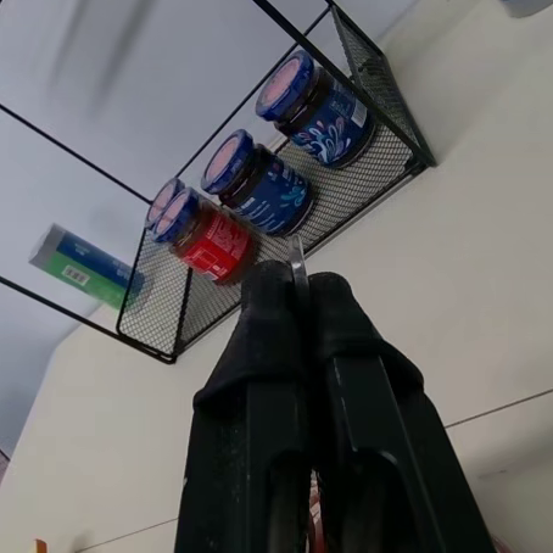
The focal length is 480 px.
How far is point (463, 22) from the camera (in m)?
0.357
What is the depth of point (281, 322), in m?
0.073
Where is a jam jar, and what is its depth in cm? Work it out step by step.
Location: (308, 105)
Edge pixels: (273, 75), (361, 154)
Size in the image = √((361 - 273)² + (154 - 75)²) = 118 px
True size ≈ 9.2 cm
Depth = focal length · true size / size in the image = 480 · 9.2 / 118 = 37.4 cm
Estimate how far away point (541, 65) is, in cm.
27.1
